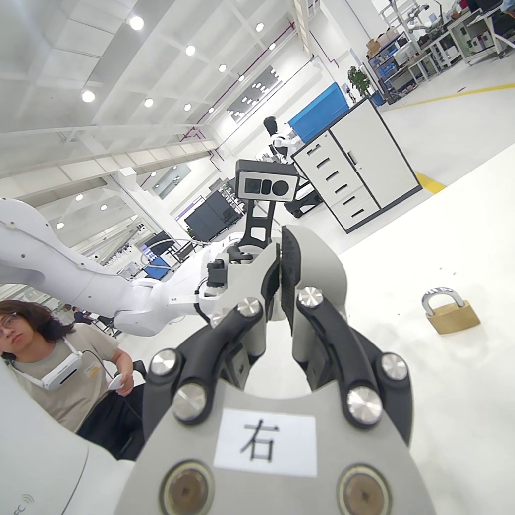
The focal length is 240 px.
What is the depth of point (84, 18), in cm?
250.5
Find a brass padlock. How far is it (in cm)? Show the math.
Pixel: (450, 314)
Edges: (429, 322), (465, 300)
Size in pixels = √((465 − 429)² + (322 − 300)²) = 42 px
Physical size ≈ 4.2 cm
Depth = focal length × physical size ÷ size in pixels = 240 × 4.2 ÷ 42 = 24.0 cm
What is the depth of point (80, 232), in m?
4.795
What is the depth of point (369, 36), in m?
4.307
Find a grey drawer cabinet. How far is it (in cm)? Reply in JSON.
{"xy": [354, 175], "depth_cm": 162.1}
